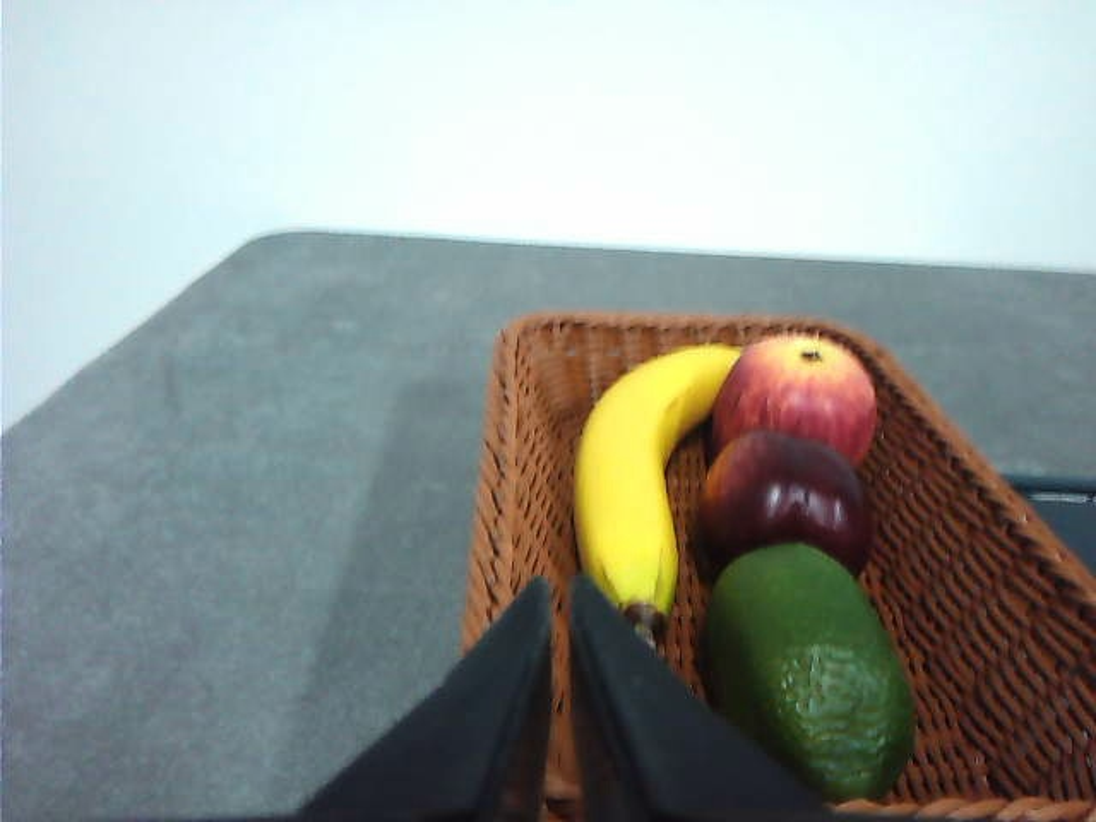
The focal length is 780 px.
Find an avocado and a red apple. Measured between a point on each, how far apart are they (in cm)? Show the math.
Avocado: pixel (809, 665), depth ≈ 21.6 cm
Red apple: pixel (797, 394), depth ≈ 32.8 cm
Difference across the image ≈ 8.3 cm
Depth difference = 32.8 - 21.6 = 11.2 cm
Straight-line distance = √(difference across the image² + depth difference²) = √(8.3² + 11.2²) = 13.9 cm
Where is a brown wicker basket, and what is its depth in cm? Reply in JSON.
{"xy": [959, 497], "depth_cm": 29.9}
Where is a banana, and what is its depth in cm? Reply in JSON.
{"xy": [629, 471], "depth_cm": 30.8}
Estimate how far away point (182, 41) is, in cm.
64.6
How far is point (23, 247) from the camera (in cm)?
72.4
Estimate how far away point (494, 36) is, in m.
0.65
